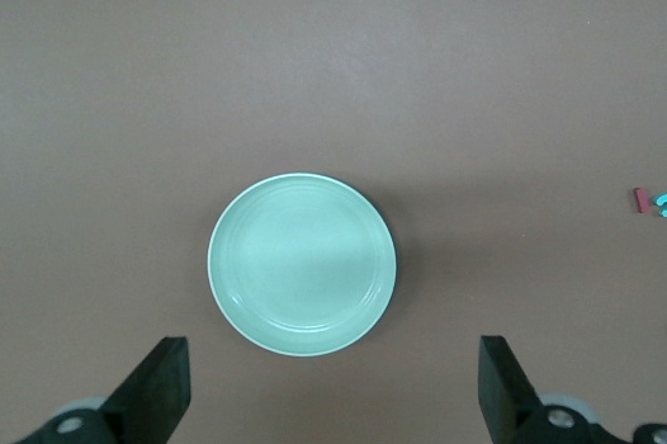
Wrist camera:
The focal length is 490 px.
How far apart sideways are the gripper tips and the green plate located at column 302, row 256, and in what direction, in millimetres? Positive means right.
-60
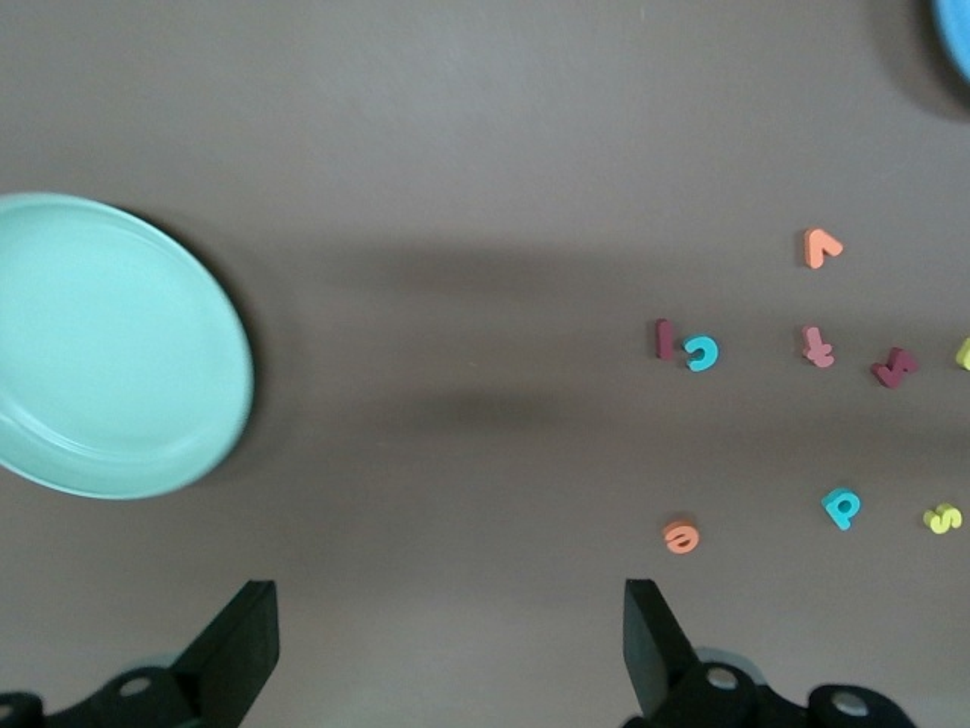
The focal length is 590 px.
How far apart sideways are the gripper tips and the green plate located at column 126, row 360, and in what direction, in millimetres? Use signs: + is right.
-229
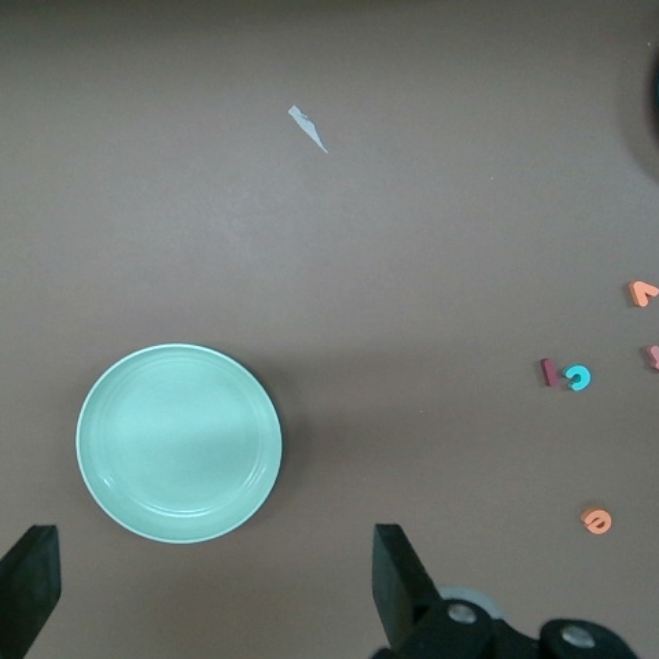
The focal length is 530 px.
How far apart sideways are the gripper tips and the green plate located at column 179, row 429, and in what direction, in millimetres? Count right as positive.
-62
